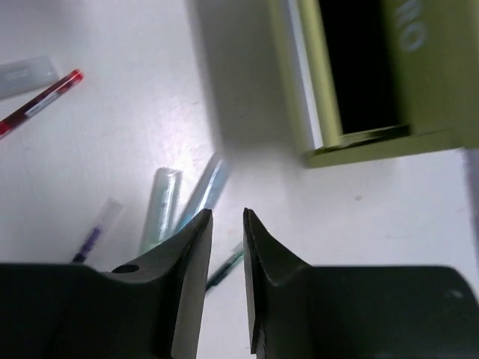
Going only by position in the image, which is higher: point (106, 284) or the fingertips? the fingertips
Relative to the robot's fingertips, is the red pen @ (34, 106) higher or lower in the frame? higher
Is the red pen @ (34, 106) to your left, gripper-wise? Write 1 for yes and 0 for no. 1
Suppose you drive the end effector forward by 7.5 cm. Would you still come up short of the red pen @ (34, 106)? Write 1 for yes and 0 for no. 1
